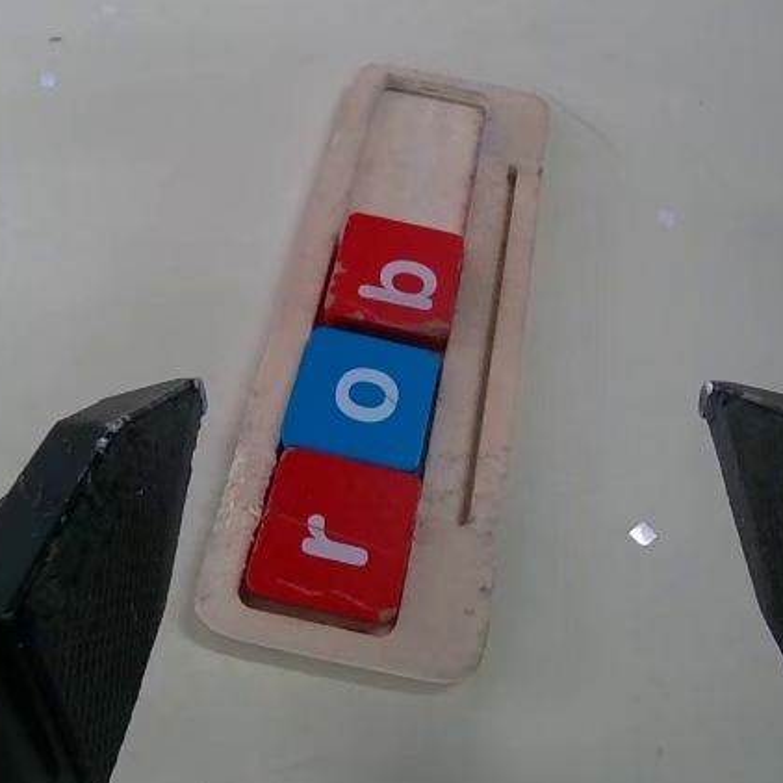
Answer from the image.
(1) Planning a pinch grasp on the wooden tray at <431, 151>: how wide is it?
1: 16.3 cm
2: 3.6 cm
3: 6.0 cm
4: 9.9 cm
Solution: 3: 6.0 cm
